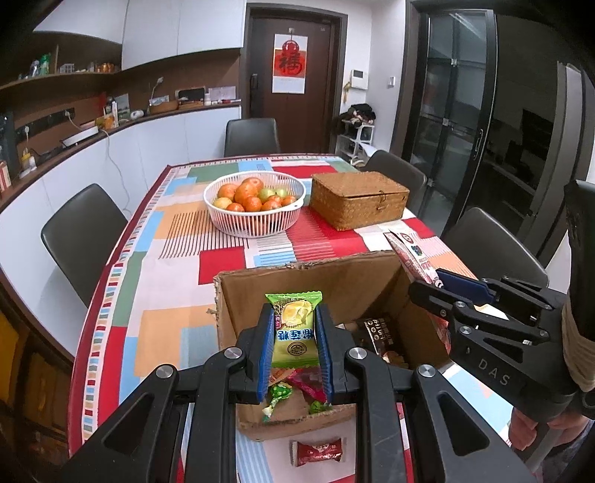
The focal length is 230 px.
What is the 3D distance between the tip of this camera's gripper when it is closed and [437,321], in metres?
0.105

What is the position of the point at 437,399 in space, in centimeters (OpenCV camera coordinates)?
(4.4, 4.6, 5.0)

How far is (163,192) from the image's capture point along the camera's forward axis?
0.700m

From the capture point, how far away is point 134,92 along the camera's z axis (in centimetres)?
126.9

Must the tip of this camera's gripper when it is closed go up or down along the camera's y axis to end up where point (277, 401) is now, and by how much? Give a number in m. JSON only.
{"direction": "down", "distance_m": 0.144}

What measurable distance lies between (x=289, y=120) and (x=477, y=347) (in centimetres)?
245.9

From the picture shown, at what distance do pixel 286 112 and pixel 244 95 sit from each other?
0.499 meters

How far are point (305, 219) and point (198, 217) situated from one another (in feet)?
0.939

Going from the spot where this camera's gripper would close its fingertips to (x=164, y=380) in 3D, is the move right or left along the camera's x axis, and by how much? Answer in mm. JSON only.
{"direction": "left", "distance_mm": 43}

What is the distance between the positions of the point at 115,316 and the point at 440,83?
207.4 cm

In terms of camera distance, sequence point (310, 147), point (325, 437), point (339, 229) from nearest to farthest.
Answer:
point (325, 437) → point (339, 229) → point (310, 147)

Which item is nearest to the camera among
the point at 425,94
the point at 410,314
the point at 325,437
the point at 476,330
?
the point at 476,330

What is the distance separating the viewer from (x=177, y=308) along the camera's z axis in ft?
1.131

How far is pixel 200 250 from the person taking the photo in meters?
0.466

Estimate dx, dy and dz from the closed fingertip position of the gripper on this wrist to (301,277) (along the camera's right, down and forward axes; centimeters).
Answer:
(0.7, -0.9, 10.8)

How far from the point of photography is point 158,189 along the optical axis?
72.4 centimetres

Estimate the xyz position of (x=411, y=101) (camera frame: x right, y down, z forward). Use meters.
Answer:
(0.960, -1.245, 1.389)

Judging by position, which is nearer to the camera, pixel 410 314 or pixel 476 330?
pixel 476 330

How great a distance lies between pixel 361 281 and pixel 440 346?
0.430 feet

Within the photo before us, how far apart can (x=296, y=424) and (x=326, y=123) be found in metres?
2.510

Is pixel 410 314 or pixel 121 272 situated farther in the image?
pixel 121 272

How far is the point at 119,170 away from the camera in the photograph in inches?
44.32

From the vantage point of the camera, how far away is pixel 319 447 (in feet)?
0.614

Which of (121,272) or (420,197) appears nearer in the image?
(121,272)

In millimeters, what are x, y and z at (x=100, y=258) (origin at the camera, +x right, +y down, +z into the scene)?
(-662, 20, 570)

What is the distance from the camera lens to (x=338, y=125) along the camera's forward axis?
6.721ft

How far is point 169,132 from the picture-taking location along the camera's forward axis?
1.446m
